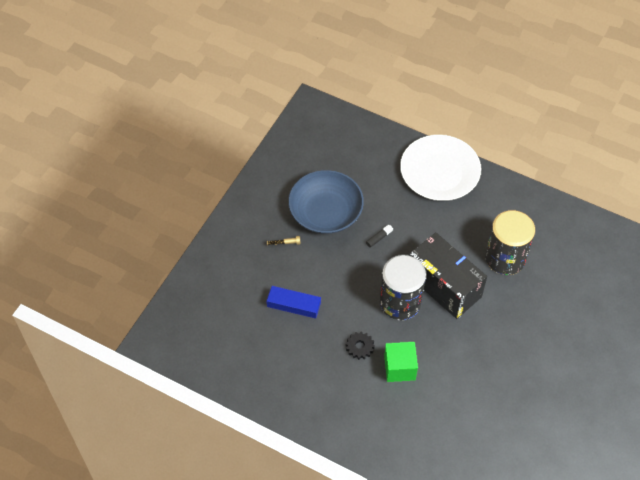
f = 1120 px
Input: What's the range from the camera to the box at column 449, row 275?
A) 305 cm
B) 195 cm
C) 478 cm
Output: B) 195 cm
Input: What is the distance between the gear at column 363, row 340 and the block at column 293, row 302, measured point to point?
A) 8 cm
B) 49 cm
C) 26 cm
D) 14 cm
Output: D) 14 cm
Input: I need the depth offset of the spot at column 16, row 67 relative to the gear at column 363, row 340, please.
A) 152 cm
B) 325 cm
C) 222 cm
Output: A) 152 cm
